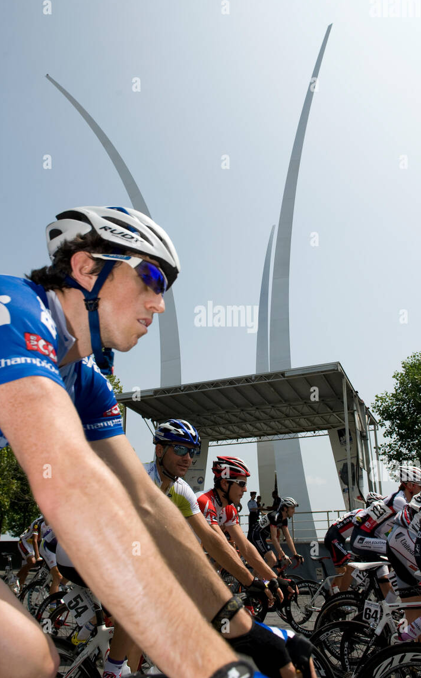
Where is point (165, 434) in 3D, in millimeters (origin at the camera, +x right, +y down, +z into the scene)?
(-408, 863, 4904)

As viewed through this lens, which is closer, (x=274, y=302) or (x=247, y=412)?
(x=247, y=412)

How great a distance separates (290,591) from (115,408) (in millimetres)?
1730

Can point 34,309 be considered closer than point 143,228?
Yes

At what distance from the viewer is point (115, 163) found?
4176 cm

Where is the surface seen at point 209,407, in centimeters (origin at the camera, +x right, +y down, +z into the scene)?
(-3, 351, 2763)

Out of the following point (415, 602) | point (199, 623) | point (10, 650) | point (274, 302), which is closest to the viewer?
point (199, 623)

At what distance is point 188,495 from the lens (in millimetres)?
4724

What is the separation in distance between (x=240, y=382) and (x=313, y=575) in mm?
10600

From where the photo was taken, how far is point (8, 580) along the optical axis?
12191 mm

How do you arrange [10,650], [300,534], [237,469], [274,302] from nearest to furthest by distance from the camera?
[10,650] → [237,469] → [300,534] → [274,302]

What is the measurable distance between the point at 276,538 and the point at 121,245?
34.5ft

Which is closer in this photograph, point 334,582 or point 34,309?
point 34,309

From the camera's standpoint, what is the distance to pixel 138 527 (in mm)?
1019

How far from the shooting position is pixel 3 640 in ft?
4.25

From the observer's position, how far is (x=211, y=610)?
5.44 ft

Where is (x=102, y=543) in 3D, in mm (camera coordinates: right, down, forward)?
(-194, 367, 976)

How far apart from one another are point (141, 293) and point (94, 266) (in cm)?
17

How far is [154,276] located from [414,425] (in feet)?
111

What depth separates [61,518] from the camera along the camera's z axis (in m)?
1.01

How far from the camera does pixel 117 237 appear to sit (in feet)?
6.08

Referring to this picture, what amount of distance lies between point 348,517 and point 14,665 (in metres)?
8.16

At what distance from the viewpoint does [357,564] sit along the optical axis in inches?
221
